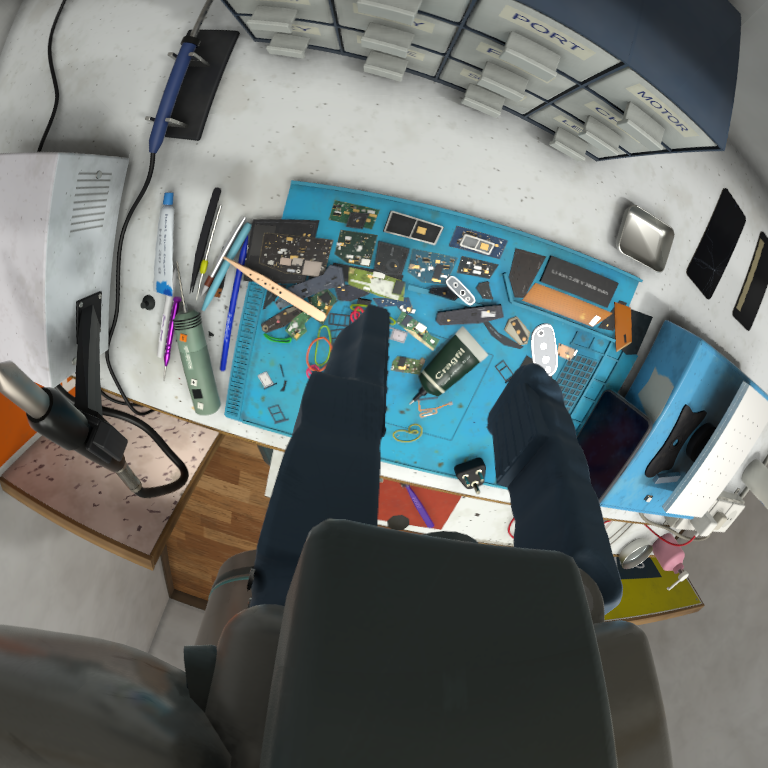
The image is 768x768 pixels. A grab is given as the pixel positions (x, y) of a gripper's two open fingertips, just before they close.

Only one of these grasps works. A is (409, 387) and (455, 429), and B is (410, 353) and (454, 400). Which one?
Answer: B

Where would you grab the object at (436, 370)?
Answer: [[422, 352], [461, 388]]

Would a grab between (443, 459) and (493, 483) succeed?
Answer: Yes

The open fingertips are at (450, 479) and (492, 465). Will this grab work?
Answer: Yes

